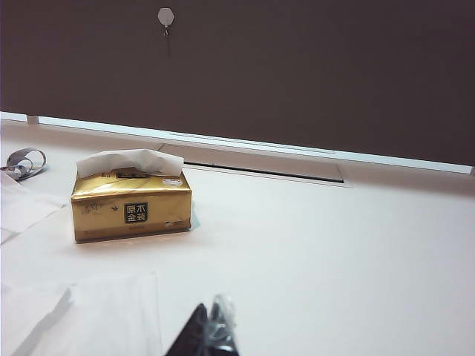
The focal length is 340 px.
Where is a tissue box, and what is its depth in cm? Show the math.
Position in the image: (119, 203)
Edge pixels: (72, 208), (190, 196)
Size in the image = √((190 − 72)² + (208 − 196)²) = 119 px
True size ≈ 13.2 cm
Distance = focal length × true size ÷ size in the image = 340 × 13.2 ÷ 119 = 37.7 cm
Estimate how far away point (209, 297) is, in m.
0.334
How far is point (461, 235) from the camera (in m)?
0.492
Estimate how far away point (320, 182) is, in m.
0.624
